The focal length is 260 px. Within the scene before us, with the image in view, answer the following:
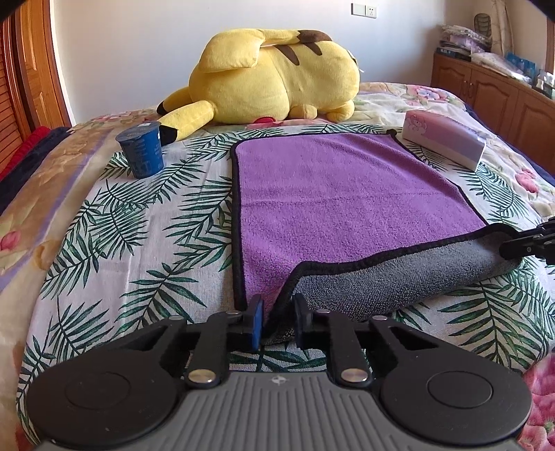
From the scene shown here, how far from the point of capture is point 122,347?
67mm

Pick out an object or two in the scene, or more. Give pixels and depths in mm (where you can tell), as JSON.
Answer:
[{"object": "blue cup", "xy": [141, 148], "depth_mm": 288}, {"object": "purple tissue pack", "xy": [443, 141], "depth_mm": 352}, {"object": "big yellow plush toy", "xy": [273, 80], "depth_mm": 450}, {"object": "wooden cabinet", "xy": [502, 93]}, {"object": "purple towel", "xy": [340, 197], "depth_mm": 263}]

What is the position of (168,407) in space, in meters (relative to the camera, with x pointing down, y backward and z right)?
(0.038, -0.046, -0.025)

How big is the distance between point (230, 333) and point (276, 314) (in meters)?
0.057

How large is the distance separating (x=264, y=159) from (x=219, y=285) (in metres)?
0.201

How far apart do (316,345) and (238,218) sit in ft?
0.524

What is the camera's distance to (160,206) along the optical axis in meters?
0.266

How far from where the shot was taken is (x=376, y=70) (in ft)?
4.330

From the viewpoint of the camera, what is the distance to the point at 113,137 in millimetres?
473

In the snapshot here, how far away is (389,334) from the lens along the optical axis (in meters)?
0.080

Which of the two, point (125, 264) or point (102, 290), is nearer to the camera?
point (102, 290)

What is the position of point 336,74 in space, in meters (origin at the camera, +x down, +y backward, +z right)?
(-0.356, -0.460, 0.120)

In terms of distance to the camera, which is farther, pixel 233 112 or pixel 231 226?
pixel 233 112

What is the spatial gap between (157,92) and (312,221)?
4.954ft

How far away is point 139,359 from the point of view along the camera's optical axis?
0.202 feet

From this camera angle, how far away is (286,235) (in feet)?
0.728

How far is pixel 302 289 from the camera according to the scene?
156 mm

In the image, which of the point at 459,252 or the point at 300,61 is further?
the point at 300,61
